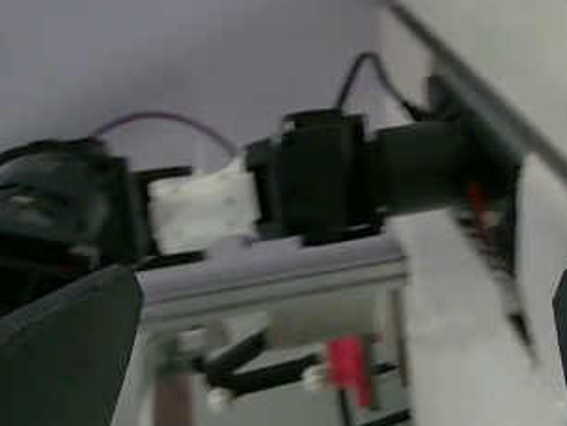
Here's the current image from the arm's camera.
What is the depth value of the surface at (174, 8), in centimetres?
Approximately 72.6 cm.
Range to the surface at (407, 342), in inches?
Approximately 40.1 in.
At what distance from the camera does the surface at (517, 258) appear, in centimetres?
Approximately 42.8 cm.
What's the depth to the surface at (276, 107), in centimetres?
Approximately 77.8 cm.
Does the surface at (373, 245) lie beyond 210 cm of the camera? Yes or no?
No.
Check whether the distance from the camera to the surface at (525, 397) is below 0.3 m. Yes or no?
No.
